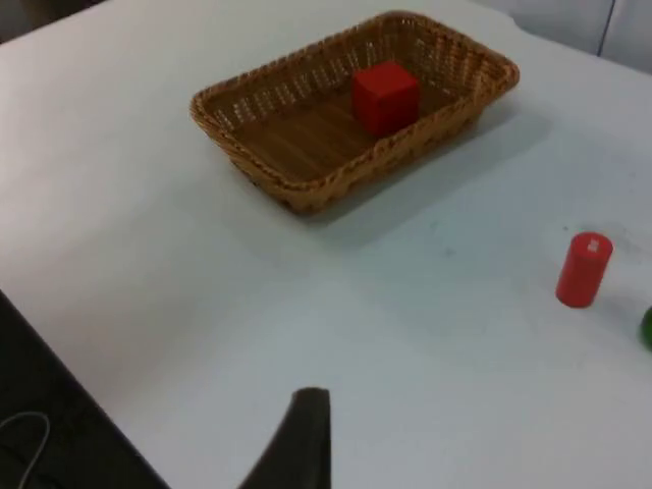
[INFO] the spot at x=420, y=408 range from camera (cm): 43.5
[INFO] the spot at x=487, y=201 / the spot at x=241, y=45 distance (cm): 40.8
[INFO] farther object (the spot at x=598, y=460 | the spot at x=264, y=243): spot at x=264, y=243
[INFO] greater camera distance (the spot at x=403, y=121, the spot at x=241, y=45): spot at x=241, y=45
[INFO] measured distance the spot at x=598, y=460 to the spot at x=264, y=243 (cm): 31.1
